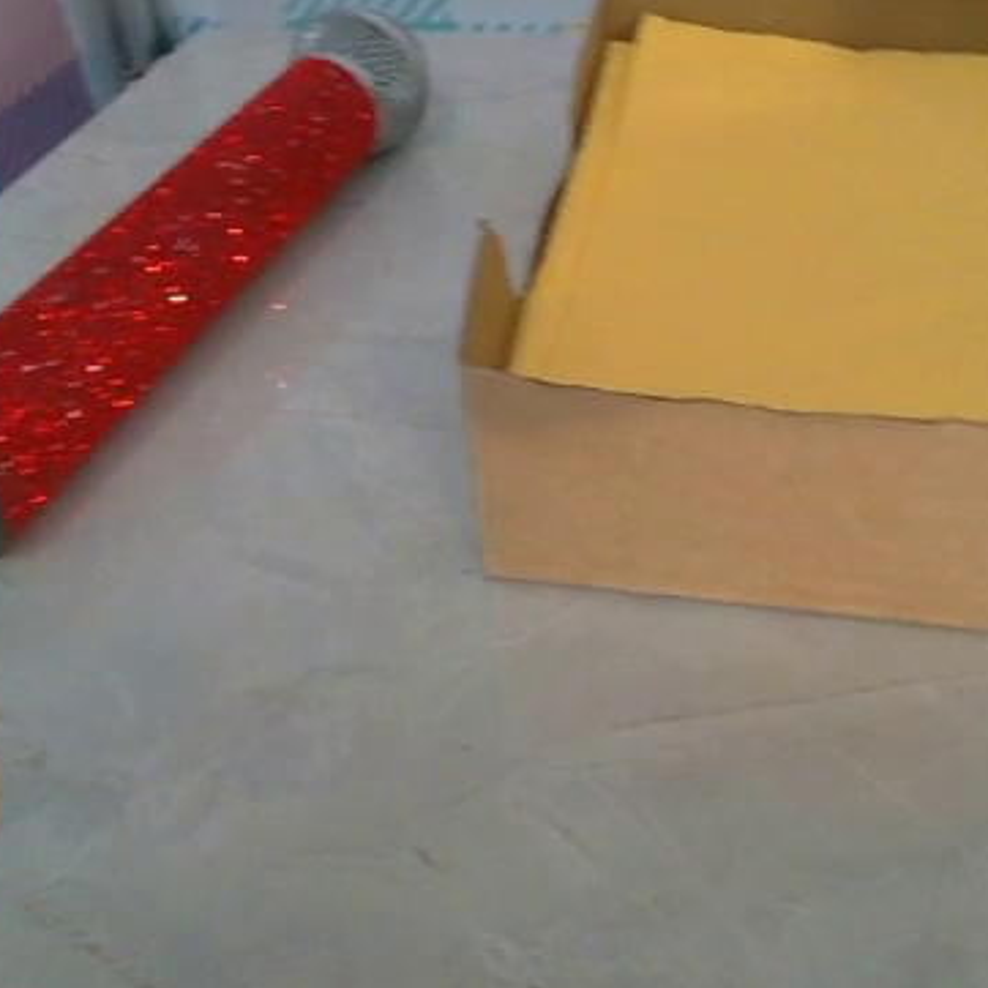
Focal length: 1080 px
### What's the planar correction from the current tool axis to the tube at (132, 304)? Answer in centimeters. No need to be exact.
9 cm to the left / 3 cm down

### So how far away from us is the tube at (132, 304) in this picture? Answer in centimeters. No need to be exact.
Around 26 cm

